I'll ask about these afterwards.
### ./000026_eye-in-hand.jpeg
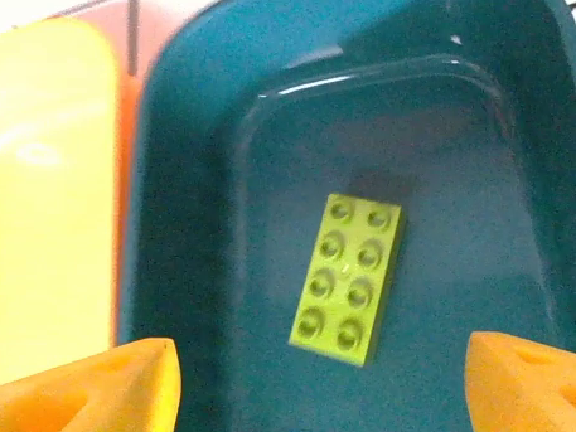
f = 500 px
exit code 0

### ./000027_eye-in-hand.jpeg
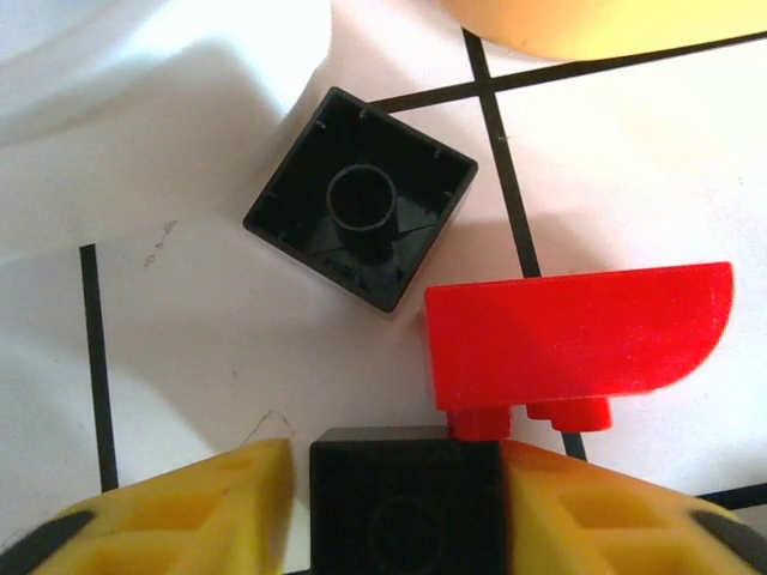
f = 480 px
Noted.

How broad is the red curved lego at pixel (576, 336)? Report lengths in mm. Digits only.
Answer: 25
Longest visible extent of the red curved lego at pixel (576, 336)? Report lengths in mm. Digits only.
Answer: 43
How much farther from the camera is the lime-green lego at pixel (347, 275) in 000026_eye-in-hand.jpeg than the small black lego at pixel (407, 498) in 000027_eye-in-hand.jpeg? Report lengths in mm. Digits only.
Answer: 120
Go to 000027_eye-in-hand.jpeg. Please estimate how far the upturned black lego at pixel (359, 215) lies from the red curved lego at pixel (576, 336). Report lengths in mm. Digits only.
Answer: 42
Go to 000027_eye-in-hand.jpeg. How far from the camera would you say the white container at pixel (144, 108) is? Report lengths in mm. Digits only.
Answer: 112
